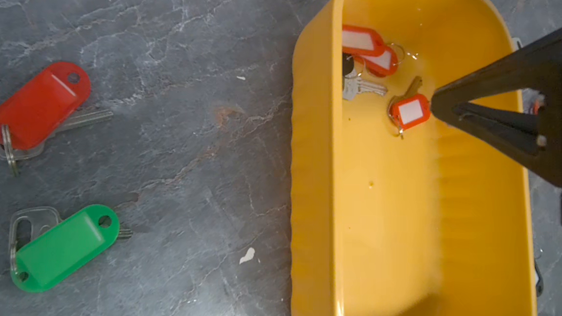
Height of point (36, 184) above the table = 0.000 m.
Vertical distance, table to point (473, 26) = 0.053 m.
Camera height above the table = 0.191 m.
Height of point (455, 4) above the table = 0.056 m.
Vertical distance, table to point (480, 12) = 0.062 m.
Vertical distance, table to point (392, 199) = 0.000 m.
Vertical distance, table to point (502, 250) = 0.051 m.
